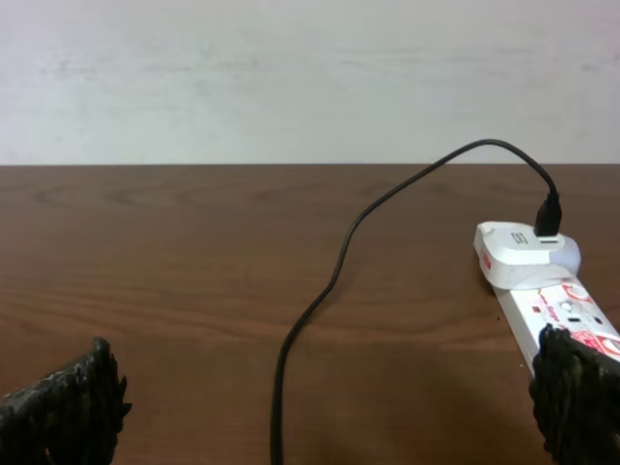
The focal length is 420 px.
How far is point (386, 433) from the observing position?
25.8 centimetres

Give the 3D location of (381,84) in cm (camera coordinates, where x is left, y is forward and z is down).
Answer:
(-9.6, 55.6, -19.7)

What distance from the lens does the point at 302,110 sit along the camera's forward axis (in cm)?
58.4

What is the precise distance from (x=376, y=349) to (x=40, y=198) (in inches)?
19.87

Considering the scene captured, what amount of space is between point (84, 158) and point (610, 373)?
720 millimetres

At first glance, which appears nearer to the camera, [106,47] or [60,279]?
[60,279]

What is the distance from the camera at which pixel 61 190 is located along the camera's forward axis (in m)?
0.587

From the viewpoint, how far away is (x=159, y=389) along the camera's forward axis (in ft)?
0.969

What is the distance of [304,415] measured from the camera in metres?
0.272

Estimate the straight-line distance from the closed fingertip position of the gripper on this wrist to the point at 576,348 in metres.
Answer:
0.054

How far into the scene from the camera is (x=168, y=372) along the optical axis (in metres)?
0.307

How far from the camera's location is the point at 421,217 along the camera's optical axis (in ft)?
1.566

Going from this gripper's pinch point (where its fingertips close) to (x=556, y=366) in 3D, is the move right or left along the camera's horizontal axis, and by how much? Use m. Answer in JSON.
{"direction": "right", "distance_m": 0.050}

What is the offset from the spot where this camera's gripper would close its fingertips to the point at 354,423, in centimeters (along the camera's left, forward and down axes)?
(-2.7, 17.0, 8.7)

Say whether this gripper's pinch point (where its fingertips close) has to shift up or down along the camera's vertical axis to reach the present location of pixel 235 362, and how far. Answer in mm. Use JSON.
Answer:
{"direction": "down", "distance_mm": 62}

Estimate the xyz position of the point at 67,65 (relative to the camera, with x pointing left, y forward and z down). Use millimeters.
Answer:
(335, 580, -231)

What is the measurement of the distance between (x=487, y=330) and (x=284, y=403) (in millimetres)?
167

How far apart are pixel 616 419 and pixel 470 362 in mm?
246

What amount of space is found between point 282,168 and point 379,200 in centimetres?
17.1

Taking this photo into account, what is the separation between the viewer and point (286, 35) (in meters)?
0.536

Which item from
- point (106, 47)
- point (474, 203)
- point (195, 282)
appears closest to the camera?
point (195, 282)

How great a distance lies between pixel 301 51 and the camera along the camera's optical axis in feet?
1.786

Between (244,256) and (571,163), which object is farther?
(571,163)

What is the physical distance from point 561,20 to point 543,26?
0.069 feet

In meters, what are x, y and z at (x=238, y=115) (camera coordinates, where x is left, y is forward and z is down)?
(0.101, 0.595, -0.166)

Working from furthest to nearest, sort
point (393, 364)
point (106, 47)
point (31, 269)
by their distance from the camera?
point (106, 47) > point (31, 269) > point (393, 364)
